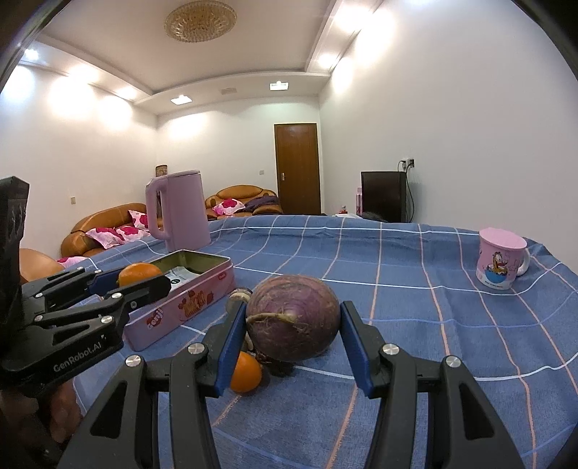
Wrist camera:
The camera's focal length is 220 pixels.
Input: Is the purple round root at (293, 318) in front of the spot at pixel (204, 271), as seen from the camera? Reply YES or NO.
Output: YES
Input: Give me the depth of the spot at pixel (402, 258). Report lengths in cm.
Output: around 40.3 centimeters
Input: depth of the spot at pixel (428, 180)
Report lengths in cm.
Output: around 132.4 centimeters
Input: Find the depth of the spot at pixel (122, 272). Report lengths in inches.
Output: around 5.3 inches
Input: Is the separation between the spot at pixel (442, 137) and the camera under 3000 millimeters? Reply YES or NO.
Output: YES
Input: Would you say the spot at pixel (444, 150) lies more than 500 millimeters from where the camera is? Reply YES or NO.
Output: YES
